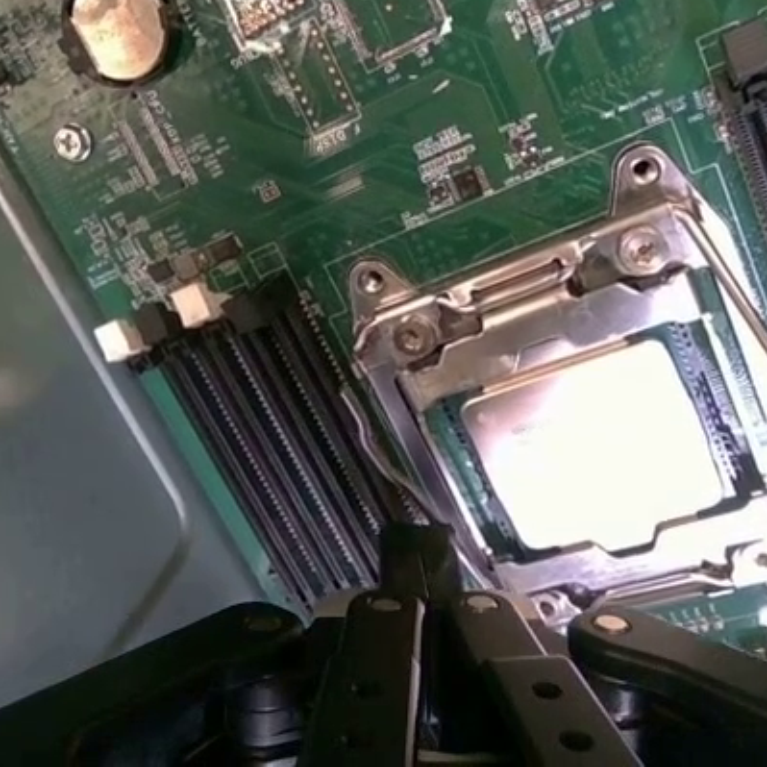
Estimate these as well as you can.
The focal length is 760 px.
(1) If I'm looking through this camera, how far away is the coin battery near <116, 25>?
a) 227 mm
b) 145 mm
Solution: b
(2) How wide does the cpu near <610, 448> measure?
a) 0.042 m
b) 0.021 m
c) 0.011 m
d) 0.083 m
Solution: a
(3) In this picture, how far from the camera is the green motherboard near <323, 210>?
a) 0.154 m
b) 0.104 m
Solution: a
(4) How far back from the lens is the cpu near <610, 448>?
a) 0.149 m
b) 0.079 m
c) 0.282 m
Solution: a
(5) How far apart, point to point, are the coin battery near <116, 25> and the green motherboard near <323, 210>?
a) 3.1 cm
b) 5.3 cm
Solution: b
